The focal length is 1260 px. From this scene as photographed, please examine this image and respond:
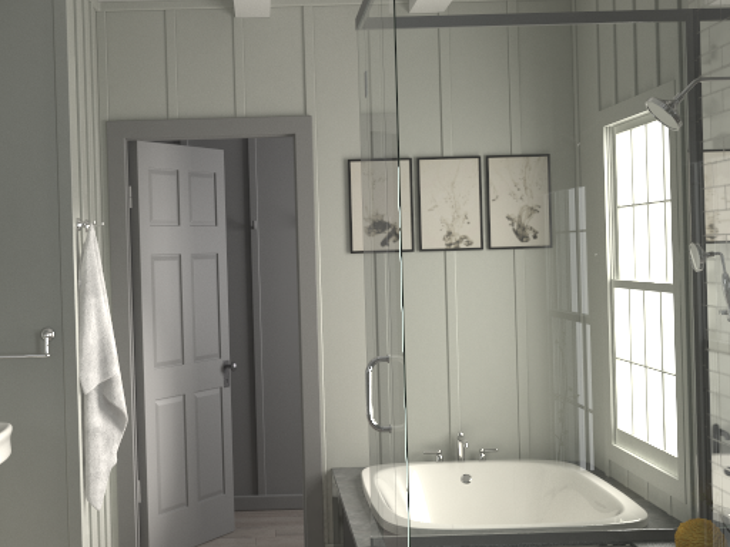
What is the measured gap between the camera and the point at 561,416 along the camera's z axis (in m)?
3.36

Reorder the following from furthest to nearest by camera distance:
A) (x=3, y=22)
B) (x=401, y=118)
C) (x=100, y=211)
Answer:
1. (x=100, y=211)
2. (x=3, y=22)
3. (x=401, y=118)

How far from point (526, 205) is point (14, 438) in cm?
267

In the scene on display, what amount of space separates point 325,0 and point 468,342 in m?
3.23

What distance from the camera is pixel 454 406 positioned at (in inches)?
131

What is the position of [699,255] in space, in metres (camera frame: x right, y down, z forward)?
(0.87, -0.05, 3.39)

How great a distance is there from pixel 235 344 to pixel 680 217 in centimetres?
442

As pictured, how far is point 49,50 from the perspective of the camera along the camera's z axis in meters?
5.06

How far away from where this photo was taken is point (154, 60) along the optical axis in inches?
240

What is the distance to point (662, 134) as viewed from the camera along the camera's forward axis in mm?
3372

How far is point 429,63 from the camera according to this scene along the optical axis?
3.32m

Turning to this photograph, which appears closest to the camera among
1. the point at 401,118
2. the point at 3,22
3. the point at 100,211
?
the point at 401,118

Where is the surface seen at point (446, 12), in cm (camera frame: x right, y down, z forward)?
(21, -69, 332)

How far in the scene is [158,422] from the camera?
627cm

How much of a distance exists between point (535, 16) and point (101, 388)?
2746mm

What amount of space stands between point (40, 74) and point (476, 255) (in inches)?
97.6

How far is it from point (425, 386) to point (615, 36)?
1.05 m

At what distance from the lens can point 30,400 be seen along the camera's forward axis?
507 centimetres

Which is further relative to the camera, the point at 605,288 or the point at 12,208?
the point at 12,208

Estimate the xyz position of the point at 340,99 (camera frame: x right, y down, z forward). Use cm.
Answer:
(-12, -86, 618)

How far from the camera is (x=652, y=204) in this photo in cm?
337

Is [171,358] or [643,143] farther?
[171,358]

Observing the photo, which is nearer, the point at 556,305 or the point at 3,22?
the point at 556,305
